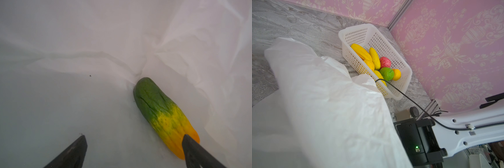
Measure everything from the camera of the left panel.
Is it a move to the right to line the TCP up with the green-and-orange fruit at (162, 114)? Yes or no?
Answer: Yes.
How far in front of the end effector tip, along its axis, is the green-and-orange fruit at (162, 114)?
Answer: 41 millimetres.
